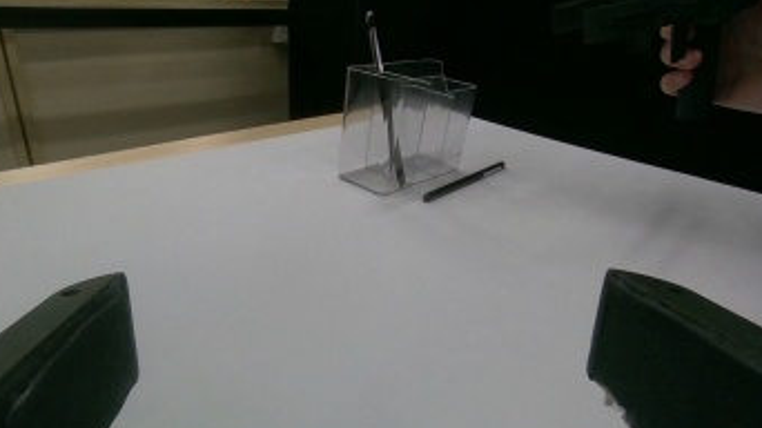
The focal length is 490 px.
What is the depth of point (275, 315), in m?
0.276
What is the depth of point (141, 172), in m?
0.443
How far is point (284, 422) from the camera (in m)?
0.212
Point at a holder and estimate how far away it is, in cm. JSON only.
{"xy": [406, 105], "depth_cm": 40.5}
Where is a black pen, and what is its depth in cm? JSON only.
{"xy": [482, 174], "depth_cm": 48.9}
